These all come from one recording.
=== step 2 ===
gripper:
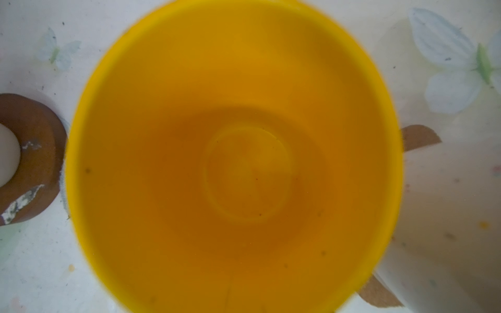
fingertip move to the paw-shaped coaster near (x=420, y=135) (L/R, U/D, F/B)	13.6 cm right; 4.6 cm up; 6.7 cm forward.
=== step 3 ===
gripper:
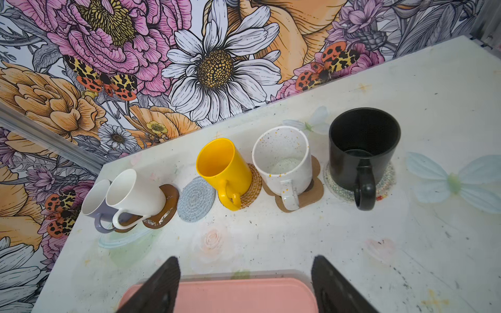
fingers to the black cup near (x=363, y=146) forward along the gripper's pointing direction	21.0 cm.
